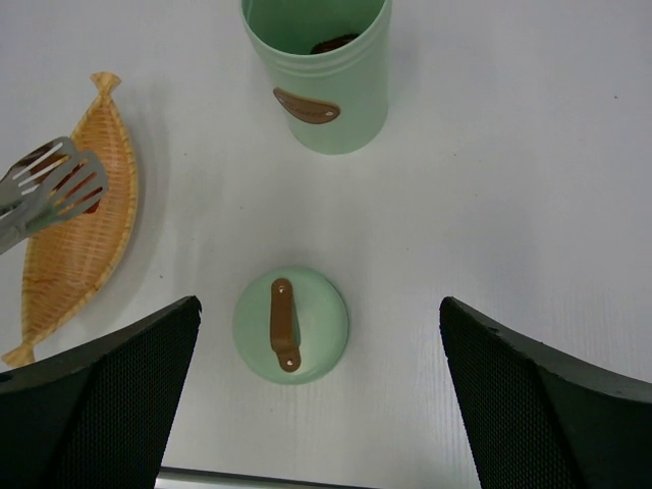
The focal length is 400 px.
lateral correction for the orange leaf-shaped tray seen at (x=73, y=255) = 25.9 cm left
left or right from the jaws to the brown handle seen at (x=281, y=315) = left
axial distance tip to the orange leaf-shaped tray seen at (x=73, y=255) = 18.0 cm
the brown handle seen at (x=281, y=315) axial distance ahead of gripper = 9.7 cm
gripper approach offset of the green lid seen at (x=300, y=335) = 8.6 cm
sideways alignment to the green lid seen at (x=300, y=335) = 1.9 cm left
